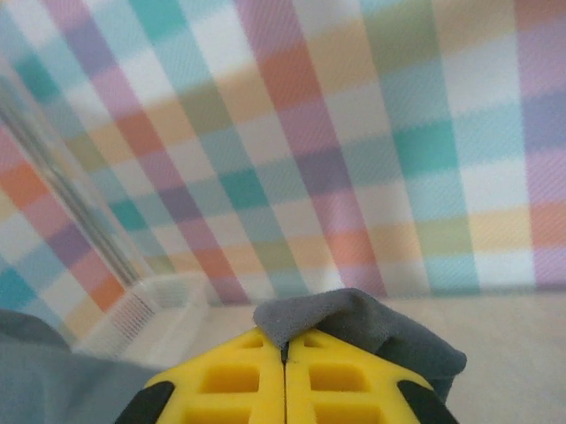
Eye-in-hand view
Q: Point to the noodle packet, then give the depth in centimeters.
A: I can't find the noodle packet in this picture.
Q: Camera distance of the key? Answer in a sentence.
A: I'd need a view that shows the key, and this one doesn't.
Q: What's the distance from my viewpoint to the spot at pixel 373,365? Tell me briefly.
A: Estimated at 7.0 cm.
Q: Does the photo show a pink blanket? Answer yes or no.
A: No
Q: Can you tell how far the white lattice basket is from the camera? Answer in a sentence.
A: It's 96.4 cm away.
